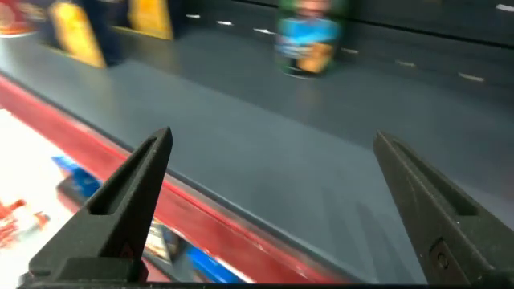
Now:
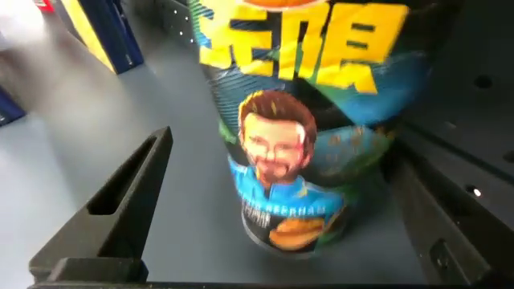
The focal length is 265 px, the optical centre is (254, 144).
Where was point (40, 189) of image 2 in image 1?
[164, 68]
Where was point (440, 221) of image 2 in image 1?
on the gripper
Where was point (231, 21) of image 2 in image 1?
out of view
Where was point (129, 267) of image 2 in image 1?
on the gripper
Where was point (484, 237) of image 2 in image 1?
on the gripper
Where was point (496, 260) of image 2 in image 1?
on the gripper
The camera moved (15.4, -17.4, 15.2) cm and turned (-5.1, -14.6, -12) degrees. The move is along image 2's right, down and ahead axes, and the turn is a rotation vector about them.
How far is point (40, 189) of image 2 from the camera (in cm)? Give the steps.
Match in image 1: (164, 68)
Lens distortion: small
Without the rotation = (164, 68) rotated by (5.1, 14.6, 12) degrees = (252, 36)
Shift in x = 252 - 40 = 212 px
Pixels from centre = 252 - 254 = -2 px
Depth = (focal length × move right - pixels from centre × move ahead) / shift = (265 × 15.4 - (-2) × 15.2) / 212 = (4081 - (-30.4)) / 212 = 4111.4 / 212 = 19.4 cm
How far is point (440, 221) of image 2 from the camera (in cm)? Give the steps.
Match in image 1: it moves with the camera, so can't triangulate
Depth ≈ 7.7 cm
